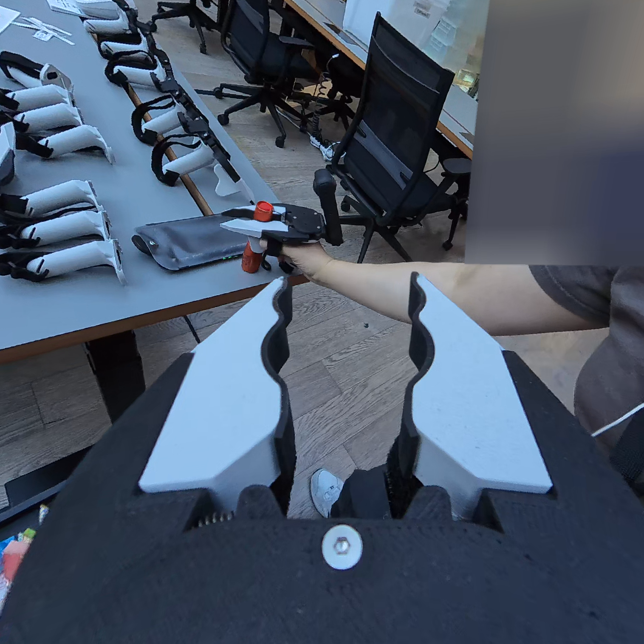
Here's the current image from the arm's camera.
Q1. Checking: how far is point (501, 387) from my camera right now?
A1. 7.8 cm.

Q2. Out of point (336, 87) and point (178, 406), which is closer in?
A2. Point (178, 406).

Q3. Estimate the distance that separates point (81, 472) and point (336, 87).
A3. 288.2 cm.

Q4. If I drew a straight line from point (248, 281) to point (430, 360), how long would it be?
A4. 55.1 cm.

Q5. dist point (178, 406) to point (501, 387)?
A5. 7.5 cm.

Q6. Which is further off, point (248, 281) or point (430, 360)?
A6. Point (248, 281).

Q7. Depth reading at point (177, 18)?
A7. 307.2 cm.

